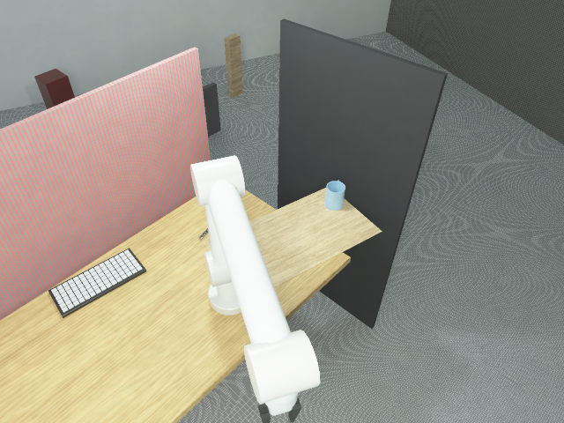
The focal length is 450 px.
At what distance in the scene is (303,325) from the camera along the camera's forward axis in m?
2.374

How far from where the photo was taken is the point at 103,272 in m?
1.509

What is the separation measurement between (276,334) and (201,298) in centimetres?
65.0

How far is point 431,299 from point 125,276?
170.0 cm

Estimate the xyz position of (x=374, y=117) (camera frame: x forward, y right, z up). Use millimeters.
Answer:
(1657, 332, 337)

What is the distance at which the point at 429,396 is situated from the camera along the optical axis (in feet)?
6.984

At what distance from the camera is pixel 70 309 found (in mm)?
1399

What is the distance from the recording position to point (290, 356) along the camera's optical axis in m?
0.828

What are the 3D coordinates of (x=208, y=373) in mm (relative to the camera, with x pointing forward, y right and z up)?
(1278, -210, -462)

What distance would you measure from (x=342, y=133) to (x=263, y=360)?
1.174 meters

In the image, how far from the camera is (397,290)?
8.382 ft

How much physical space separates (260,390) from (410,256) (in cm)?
208.9

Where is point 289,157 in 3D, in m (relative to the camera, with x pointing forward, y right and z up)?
(2.107, 0.033, 0.251)

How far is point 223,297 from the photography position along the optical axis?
1.404 meters

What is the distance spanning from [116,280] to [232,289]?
0.420 metres

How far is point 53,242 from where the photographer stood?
1.523 m

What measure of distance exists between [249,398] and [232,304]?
891 mm

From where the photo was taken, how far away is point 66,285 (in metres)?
1.464
